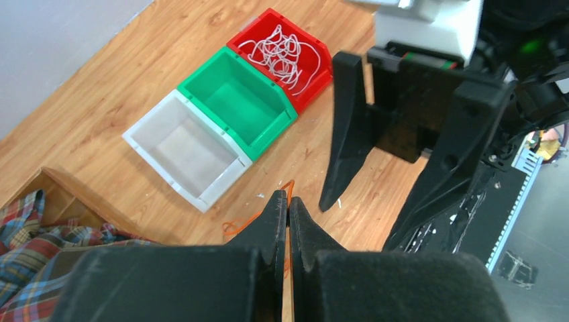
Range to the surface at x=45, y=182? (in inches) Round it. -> 19 in.
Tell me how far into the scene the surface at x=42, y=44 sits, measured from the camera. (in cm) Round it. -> Roughly 52 cm from the viewpoint.
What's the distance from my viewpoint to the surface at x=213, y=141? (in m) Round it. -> 0.55 m from the camera.
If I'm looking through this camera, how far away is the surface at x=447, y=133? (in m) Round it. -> That's 0.17 m.
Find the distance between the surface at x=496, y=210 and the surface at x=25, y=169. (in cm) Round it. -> It's about 87 cm.
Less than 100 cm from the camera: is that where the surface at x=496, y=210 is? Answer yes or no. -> Yes
